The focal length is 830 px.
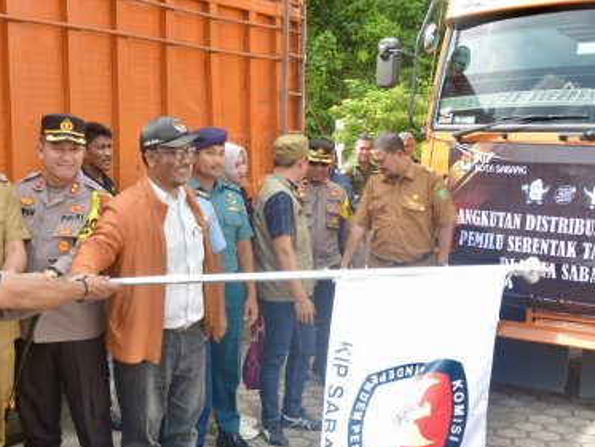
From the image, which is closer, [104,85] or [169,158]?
[169,158]

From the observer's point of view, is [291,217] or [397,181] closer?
[291,217]

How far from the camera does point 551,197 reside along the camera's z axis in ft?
16.3

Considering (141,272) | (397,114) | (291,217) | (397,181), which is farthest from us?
(397,114)

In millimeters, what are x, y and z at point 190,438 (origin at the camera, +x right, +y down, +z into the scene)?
(-479, 961, 3667)

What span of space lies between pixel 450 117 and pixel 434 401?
296 cm

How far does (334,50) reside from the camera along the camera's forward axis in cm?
1675

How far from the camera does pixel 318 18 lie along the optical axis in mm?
17616

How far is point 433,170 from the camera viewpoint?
5.41m

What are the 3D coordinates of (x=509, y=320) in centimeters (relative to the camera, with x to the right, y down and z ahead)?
(132, 61, 526)

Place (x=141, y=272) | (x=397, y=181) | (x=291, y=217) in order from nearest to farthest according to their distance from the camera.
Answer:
1. (x=141, y=272)
2. (x=291, y=217)
3. (x=397, y=181)

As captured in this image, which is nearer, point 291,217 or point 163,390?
point 163,390

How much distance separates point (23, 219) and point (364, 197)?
2.54 meters

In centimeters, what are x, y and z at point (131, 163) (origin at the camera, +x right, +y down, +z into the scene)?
(-105, -38, 522)

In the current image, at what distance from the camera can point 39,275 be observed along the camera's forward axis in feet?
8.54

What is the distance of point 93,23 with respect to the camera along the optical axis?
191 inches

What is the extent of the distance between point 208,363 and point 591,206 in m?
2.36

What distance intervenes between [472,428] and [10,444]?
2678mm

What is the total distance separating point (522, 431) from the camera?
4.97m

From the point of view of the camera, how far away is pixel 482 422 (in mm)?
3101

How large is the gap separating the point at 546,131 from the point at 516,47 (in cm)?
67

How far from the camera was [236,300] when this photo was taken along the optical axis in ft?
14.1

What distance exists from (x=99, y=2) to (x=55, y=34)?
15.9 inches
